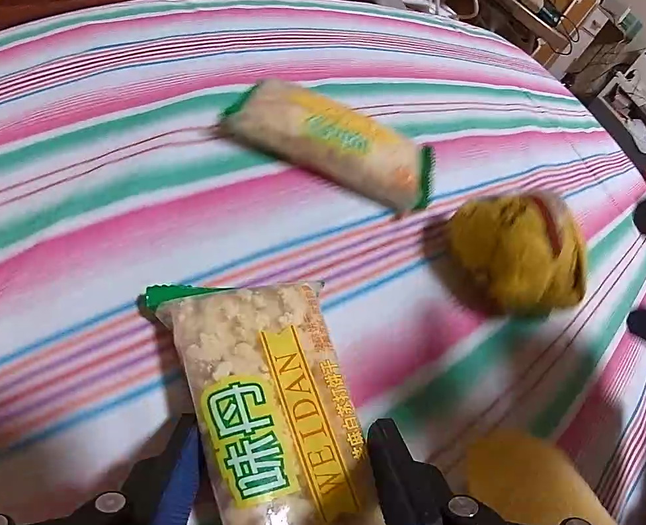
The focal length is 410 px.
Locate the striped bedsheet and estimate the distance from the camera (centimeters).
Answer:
(24, 188), 14.5 centimeters

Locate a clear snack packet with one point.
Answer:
(268, 418)

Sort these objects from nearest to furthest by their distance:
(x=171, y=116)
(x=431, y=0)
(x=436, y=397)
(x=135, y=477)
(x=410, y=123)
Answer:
1. (x=135, y=477)
2. (x=436, y=397)
3. (x=171, y=116)
4. (x=410, y=123)
5. (x=431, y=0)

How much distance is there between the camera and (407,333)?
0.173 m

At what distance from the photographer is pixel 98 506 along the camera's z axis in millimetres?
64

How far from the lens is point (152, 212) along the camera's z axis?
0.531 feet

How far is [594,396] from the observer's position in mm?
200

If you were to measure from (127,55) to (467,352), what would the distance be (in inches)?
10.34

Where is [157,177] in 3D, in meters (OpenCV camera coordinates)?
(-0.074, -0.041, 0.173)

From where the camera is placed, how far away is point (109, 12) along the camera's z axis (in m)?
0.241

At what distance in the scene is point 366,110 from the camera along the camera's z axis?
25.9cm

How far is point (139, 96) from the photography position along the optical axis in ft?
0.650

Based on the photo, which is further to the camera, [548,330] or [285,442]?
[548,330]

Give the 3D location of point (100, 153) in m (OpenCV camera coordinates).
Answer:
(-0.104, -0.056, 0.169)

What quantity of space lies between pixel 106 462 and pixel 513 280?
0.183m

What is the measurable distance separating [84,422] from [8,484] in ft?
0.119

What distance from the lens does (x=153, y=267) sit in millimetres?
148

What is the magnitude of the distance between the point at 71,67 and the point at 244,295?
0.198 metres

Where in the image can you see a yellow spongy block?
(539, 484)

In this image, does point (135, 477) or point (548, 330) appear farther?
point (548, 330)
